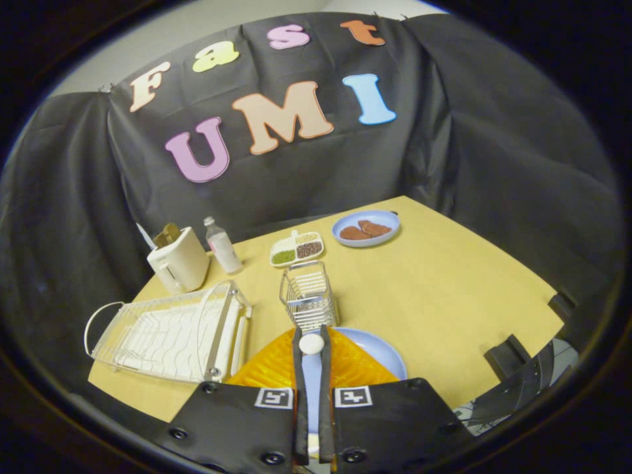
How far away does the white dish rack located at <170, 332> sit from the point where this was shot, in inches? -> 15.6
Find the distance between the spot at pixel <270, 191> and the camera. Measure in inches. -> 35.2
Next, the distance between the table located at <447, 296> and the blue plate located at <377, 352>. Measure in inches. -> 7.1
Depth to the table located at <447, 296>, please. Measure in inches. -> 13.0
